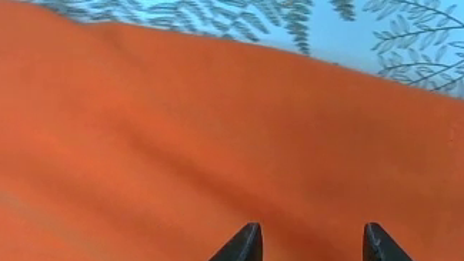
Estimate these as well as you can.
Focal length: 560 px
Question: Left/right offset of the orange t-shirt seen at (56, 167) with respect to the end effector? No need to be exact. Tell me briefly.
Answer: Should be 10 centimetres left.

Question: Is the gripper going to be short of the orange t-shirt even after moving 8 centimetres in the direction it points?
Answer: No.

